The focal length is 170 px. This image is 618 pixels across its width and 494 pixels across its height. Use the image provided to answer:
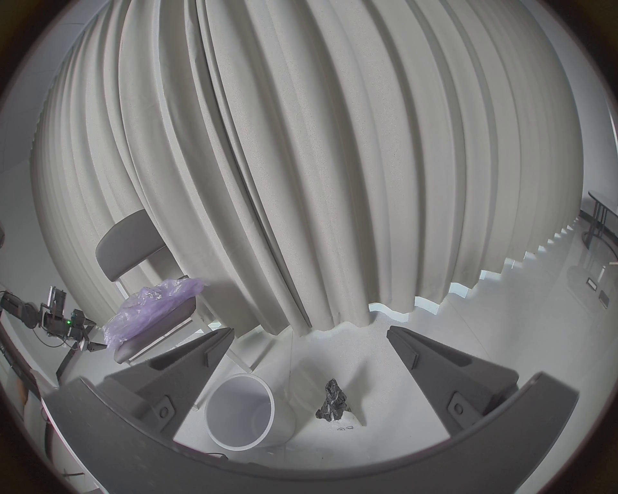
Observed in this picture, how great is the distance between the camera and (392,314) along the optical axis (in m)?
0.70

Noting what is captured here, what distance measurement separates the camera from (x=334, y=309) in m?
0.68

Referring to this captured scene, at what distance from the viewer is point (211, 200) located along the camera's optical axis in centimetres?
47.3

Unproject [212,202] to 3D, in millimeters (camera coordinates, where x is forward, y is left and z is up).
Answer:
(476, 308, 146)

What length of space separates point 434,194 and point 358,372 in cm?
68.9

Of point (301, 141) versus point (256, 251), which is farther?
point (256, 251)

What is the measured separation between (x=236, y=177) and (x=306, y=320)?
62.5 cm

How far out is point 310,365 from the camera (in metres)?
0.61

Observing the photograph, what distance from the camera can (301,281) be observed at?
580 millimetres

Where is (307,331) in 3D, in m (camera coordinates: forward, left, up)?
(0.714, 0.009, -0.381)

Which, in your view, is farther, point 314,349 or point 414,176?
point 314,349

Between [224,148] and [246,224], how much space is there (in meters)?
0.22

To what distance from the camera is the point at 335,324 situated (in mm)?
717

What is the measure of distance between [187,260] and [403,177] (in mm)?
811

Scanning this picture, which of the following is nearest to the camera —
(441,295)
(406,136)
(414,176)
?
(406,136)

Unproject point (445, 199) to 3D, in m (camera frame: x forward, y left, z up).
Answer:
(0.432, -0.441, 0.156)

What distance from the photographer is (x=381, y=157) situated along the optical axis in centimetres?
41.7

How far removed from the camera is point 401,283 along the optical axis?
1.931 feet

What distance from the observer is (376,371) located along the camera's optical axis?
508 millimetres

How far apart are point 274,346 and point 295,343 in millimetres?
109

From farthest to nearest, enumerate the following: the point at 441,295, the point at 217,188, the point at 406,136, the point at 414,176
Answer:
the point at 441,295
the point at 217,188
the point at 414,176
the point at 406,136

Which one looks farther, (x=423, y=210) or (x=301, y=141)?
(x=423, y=210)

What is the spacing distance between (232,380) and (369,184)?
2.415ft
